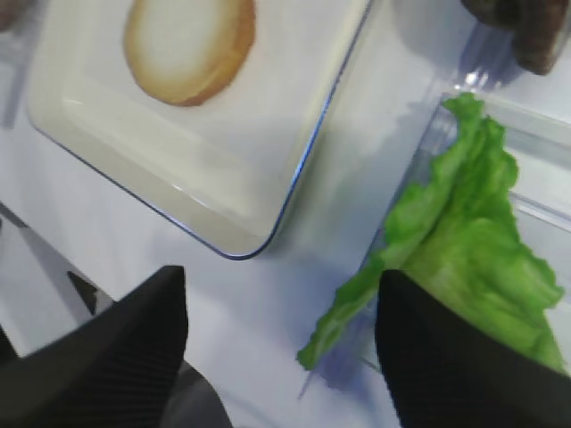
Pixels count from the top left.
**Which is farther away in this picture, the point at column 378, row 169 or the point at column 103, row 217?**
point at column 103, row 217

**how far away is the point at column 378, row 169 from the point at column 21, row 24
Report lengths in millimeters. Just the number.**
352

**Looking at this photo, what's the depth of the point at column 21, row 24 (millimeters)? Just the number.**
386

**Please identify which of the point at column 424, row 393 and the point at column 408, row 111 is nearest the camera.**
point at column 424, row 393

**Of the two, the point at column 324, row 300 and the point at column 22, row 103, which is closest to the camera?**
point at column 324, row 300

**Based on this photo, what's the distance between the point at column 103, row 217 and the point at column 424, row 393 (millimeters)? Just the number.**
306

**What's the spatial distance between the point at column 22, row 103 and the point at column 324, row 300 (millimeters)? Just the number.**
332

